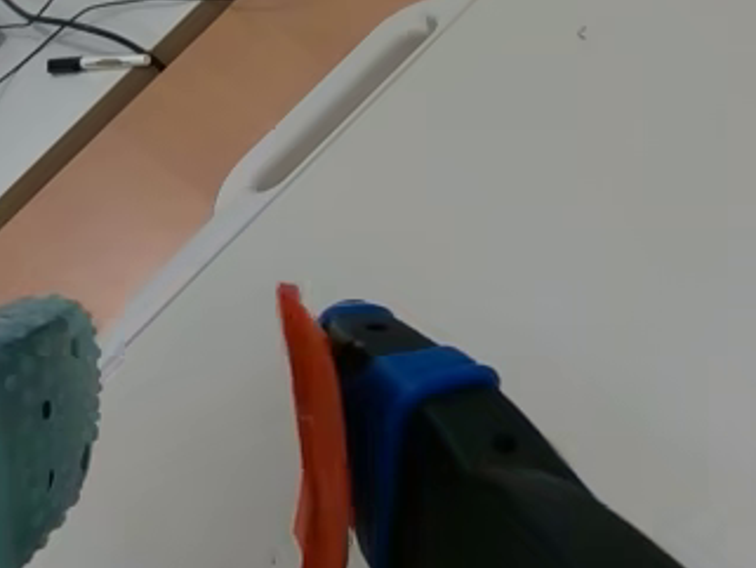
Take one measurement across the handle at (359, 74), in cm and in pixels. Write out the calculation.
Real span ~ 12.3 cm
Endpoints: (226, 209), (432, 2)
Apparent span = sqrt((432 - 226)**2 + (209 - 2)**2) = 292 px
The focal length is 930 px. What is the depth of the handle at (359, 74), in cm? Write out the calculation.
Depth = focal length * real span / apparent span = 930 * 12.3 / 292 = 39.2 cm
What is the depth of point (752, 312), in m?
0.26
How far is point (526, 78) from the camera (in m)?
0.34
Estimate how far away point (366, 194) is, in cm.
35.0
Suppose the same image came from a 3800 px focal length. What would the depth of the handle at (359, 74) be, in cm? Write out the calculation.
Depth = focal length * real span / apparent span = 3800 * 12.3 / 292 = 160.1 cm
